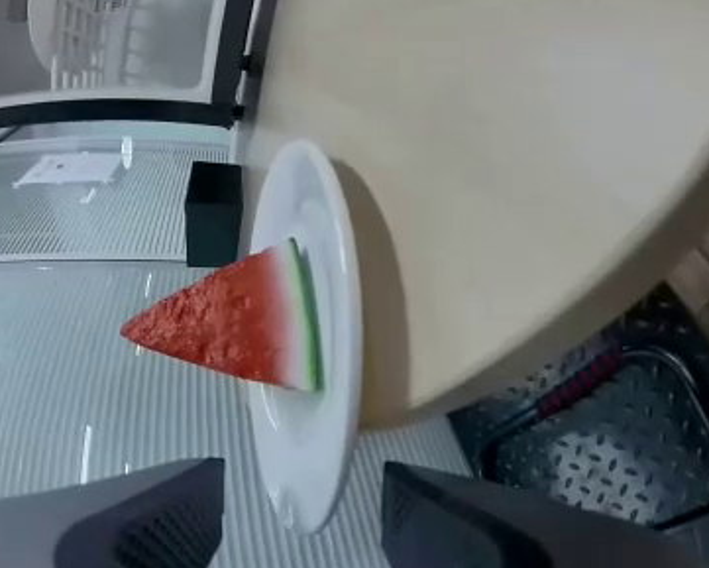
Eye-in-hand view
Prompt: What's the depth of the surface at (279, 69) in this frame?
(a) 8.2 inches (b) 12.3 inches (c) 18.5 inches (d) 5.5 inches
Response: a

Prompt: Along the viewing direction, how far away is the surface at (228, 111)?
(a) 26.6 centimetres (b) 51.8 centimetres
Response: a

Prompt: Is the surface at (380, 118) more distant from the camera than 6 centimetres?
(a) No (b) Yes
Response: b

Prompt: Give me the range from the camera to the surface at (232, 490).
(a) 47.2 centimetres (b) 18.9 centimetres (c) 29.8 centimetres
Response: a

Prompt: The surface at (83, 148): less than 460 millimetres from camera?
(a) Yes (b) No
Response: b

